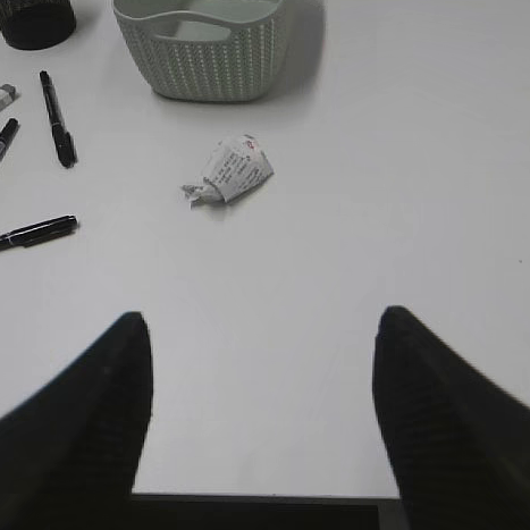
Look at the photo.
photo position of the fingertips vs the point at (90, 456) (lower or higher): higher
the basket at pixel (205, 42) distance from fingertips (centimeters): 39
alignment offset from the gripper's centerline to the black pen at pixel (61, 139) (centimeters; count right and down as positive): (-17, 5)
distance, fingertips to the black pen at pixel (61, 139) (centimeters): 42
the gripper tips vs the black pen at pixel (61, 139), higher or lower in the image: lower
